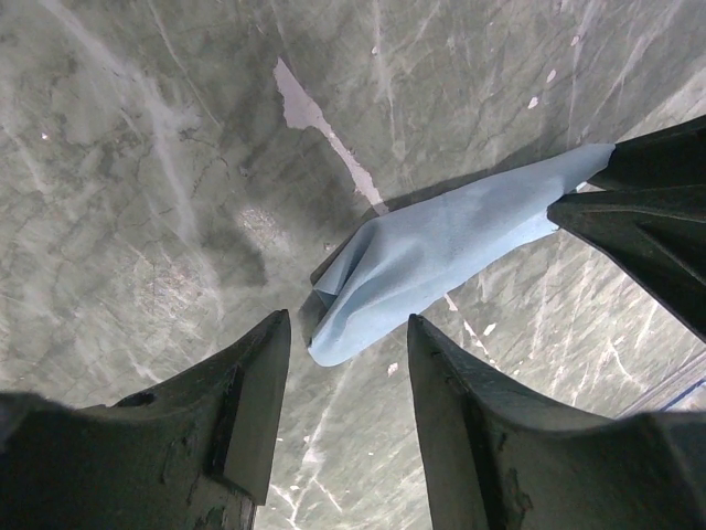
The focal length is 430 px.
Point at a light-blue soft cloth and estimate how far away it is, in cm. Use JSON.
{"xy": [415, 253], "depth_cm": 16.2}
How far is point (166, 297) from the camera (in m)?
0.148
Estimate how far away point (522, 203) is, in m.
0.170
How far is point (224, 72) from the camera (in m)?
0.116
